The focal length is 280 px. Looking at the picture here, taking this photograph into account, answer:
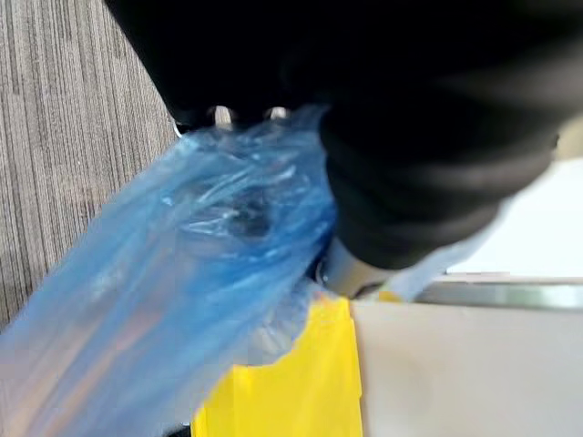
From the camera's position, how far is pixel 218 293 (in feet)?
0.358

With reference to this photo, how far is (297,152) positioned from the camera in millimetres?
108

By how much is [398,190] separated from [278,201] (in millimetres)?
56

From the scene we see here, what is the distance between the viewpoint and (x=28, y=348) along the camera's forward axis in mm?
93

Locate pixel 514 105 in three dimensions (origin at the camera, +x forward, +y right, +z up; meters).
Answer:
(0.050, 0.038, 0.023)

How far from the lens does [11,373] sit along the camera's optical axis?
8.9 cm

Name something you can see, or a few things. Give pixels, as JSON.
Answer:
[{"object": "bag", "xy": [182, 301]}]

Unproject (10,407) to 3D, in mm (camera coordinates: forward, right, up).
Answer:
(86, -88, -53)

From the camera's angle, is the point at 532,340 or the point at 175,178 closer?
the point at 175,178

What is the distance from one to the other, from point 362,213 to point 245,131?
0.213 feet

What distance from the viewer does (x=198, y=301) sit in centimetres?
10.9

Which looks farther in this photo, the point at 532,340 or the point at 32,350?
the point at 532,340

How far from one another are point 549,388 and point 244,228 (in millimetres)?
517

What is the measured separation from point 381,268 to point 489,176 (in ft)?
0.135

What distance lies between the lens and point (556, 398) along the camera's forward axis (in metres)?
0.390

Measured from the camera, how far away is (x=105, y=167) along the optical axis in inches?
22.10

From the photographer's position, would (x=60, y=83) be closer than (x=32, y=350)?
No

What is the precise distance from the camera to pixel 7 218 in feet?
1.496
